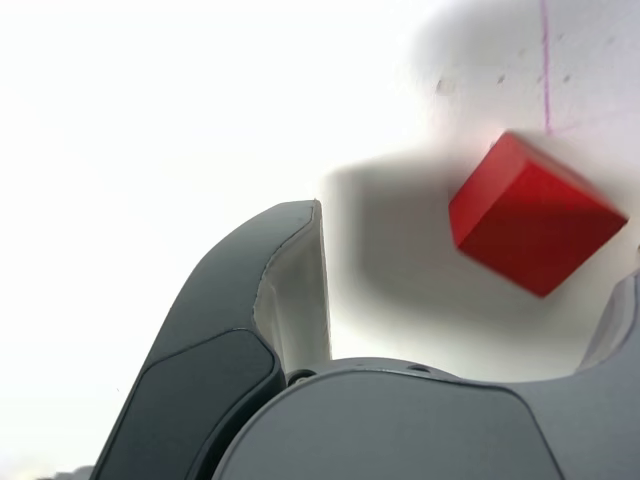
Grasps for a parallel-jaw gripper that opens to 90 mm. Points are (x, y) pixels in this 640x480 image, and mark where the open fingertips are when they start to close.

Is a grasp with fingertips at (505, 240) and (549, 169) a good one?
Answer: No

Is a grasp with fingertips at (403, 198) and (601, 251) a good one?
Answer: Yes

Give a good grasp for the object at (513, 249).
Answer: [[457, 275], [594, 103]]

